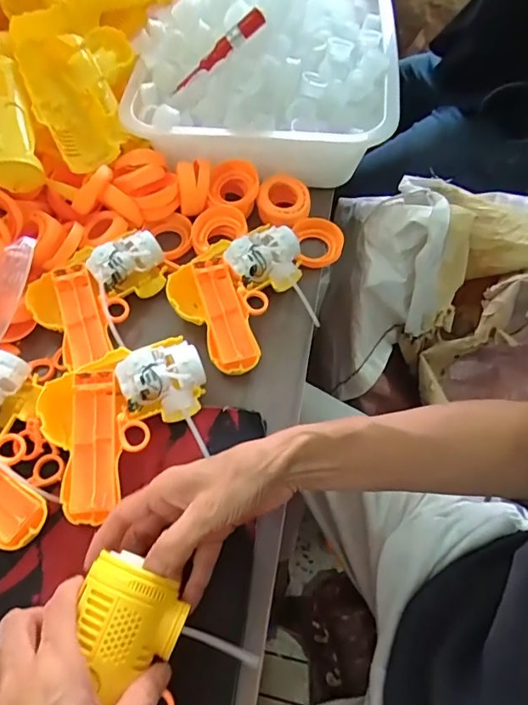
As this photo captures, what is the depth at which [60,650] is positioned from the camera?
0.24m

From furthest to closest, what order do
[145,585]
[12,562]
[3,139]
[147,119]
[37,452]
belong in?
[147,119] → [3,139] → [37,452] → [12,562] → [145,585]

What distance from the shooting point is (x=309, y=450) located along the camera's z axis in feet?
1.08

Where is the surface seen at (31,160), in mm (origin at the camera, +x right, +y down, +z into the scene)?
(-219, -182, 438)

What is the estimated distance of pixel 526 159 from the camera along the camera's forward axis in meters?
0.83

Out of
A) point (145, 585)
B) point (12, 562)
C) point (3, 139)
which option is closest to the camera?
point (145, 585)

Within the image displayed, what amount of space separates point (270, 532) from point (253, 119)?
0.42m

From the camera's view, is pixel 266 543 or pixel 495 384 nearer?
pixel 266 543

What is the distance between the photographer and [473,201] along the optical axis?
62.7 cm

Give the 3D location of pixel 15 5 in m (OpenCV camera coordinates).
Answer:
(-0.293, -0.410, 0.543)

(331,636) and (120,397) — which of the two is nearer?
(120,397)

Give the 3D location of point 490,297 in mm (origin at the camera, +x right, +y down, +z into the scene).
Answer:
(266, -65, 578)

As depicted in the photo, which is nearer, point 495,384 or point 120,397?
point 120,397

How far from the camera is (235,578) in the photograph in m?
0.50

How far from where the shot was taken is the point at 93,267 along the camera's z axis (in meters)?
0.46

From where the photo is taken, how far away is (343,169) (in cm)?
51.8

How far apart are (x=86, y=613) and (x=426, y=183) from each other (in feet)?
2.06

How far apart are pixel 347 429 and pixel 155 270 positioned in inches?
10.33

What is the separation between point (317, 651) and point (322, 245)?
428mm

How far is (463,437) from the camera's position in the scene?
34.8 cm

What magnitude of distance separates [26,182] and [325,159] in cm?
30.0

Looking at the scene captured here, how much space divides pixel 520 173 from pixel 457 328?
40.9 centimetres

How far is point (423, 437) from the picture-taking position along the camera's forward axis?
13.57 inches
